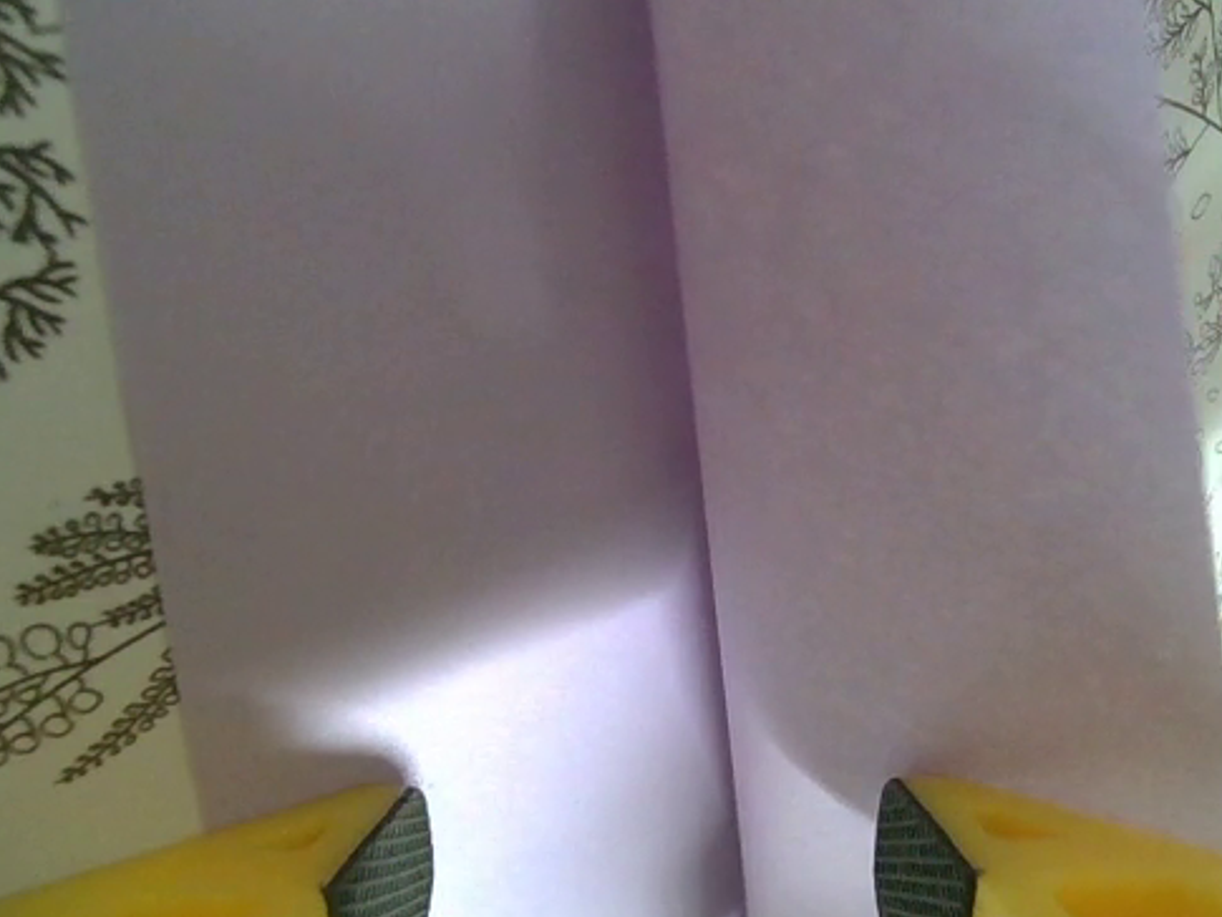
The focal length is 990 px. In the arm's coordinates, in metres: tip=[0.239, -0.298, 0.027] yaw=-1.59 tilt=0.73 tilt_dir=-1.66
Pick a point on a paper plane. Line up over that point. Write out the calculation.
Paper plane: at (570, 361)
Where the gripper would land: (550, 739)
Error right in the image ~ 0.004 m
Error up in the image ~ 0.042 m
Image right, in the arm's axes = (cos(yaw), sin(yaw)) = (cos(-1.59), sin(-1.59)) = (-0.019, -1.000)
Image up, in the arm's axes = (-sin(yaw), cos(yaw)) = (1.000, -0.019)
Move = error right * image right + error up * image up = 0.004 * (-0.019, -1.000) + 0.042 * (1.000, -0.019) = (0.042, -0.005) m
Goal = tip + move = (0.239, -0.298) + (0.042, -0.005) = (0.281, -0.303) m
Distance to move = sqrt(0.042**2 + (-0.005)**2) = 0.042 m
Lined up already (within 0.02 m)? 0.042 >= 0.02, so no
